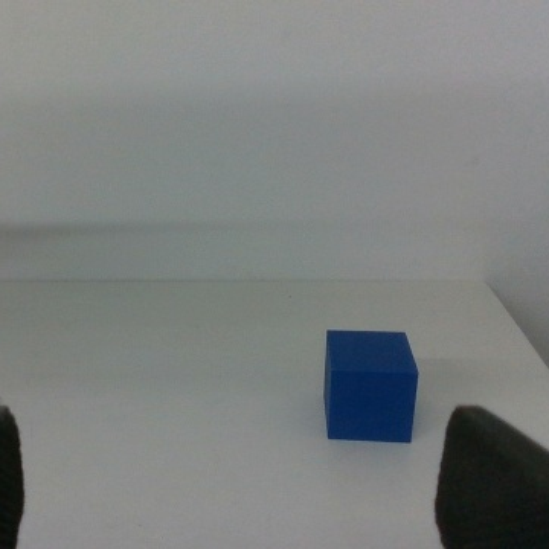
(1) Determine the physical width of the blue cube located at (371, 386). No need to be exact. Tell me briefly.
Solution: Somewhere near 53 mm.
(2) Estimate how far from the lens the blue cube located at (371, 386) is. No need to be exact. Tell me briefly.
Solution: Maybe 410 mm.
